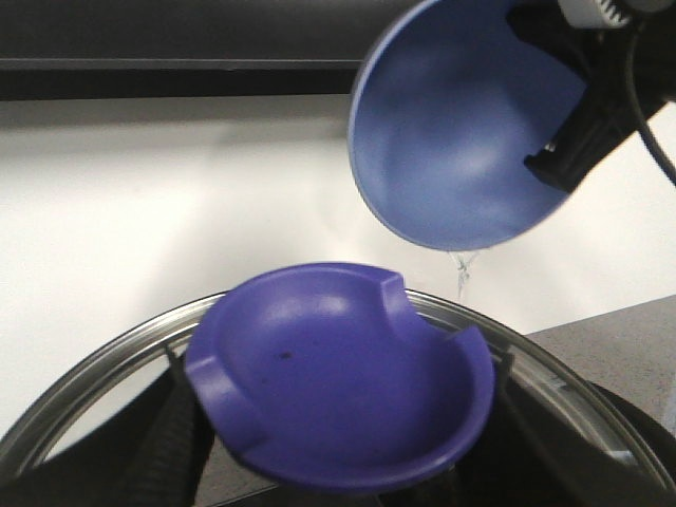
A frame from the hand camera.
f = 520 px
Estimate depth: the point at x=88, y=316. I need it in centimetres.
40.8cm.
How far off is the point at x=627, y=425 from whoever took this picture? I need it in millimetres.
164mm.
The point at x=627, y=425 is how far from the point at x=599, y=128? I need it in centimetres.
12.3cm.
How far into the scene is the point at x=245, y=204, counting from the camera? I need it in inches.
17.1in.
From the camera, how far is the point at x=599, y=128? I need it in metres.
0.225m.
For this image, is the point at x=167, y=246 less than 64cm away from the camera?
Yep.
